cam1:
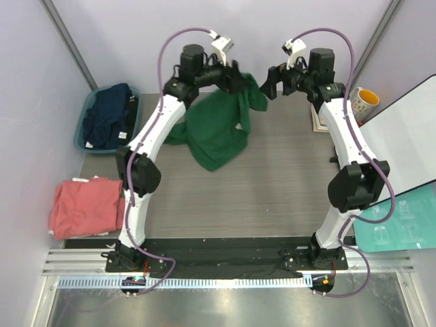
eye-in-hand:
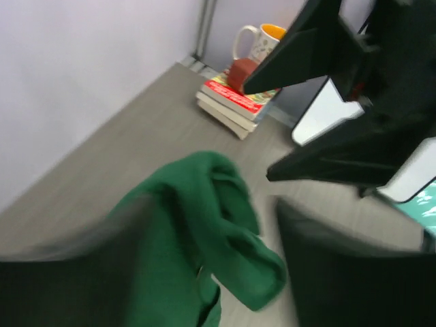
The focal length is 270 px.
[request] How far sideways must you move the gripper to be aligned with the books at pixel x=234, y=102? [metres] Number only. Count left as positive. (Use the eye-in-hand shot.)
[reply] -0.042
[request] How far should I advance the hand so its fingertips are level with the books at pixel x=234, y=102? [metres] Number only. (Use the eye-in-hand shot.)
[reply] 0.378
